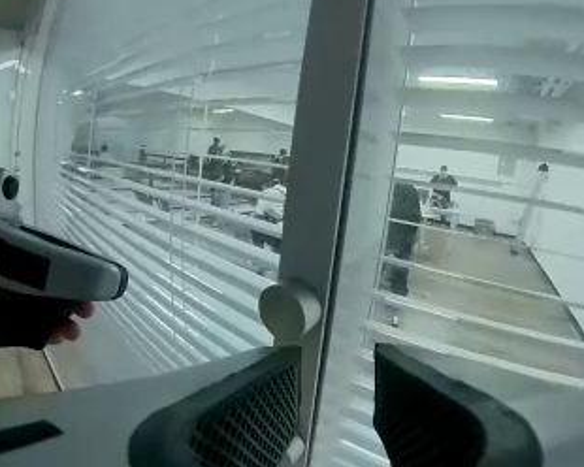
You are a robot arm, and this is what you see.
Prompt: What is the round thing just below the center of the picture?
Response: It is a pale round knob on the frame.

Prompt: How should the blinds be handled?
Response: Touch the slats gently, since they can bend easily.

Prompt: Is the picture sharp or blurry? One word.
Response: Blurry

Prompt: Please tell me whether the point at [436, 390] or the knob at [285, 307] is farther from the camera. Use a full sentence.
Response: Comparing the point at [436, 390] with the knob at [285, 307], the object at greater depth is the knob at [285, 307].

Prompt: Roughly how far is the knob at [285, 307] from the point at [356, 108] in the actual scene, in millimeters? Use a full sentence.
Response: In the real scene, the knob at [285, 307] and the point at [356, 108] are separated by 107 mm, point to point.

